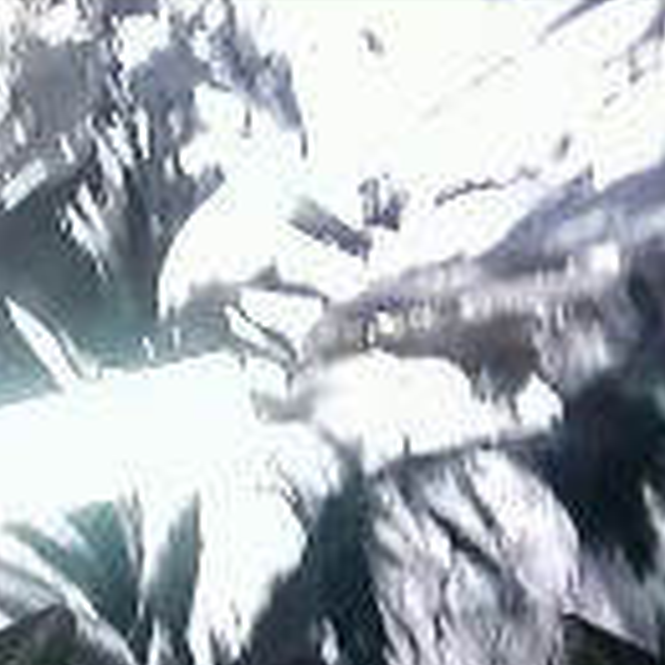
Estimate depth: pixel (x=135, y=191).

29.6 cm.

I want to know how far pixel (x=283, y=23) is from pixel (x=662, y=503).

15.0 cm.

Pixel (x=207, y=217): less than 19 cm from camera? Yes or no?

No.

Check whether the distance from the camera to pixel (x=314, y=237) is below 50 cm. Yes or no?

Yes.

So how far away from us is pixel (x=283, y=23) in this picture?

28.6 cm.

